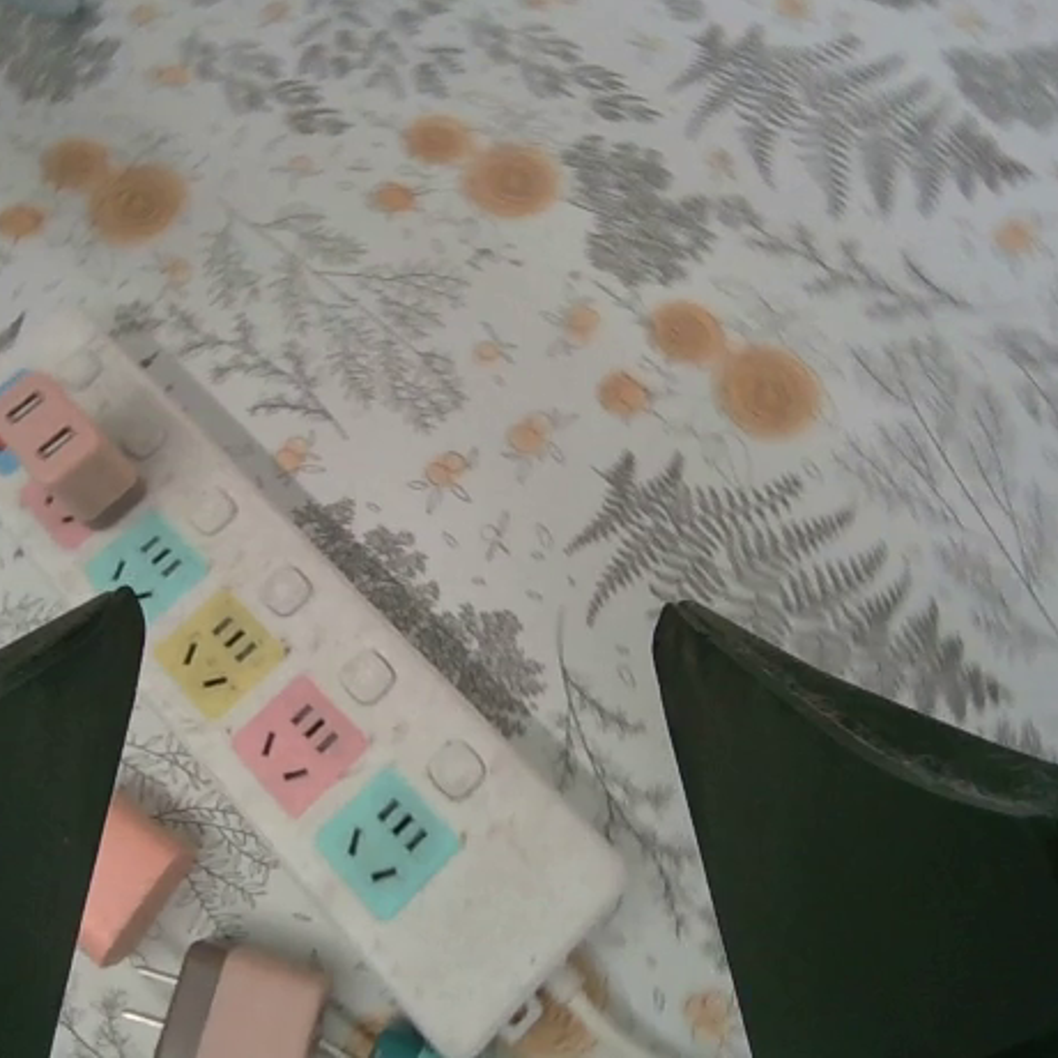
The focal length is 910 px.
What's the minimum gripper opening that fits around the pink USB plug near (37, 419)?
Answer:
Approx. 2.6cm.
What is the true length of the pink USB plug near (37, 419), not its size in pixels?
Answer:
Approx. 5.2cm.
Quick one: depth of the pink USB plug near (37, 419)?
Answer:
Approx. 29.3cm.
